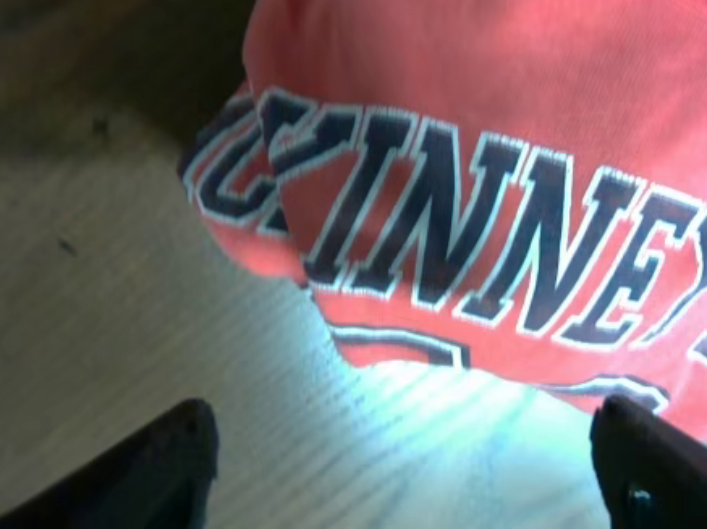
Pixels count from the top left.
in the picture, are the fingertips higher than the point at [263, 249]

no

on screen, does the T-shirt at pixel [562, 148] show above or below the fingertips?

above

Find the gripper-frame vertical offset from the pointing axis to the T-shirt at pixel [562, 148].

1.6 inches up

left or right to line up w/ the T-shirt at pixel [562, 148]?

right

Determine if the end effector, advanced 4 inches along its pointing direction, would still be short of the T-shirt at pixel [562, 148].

no

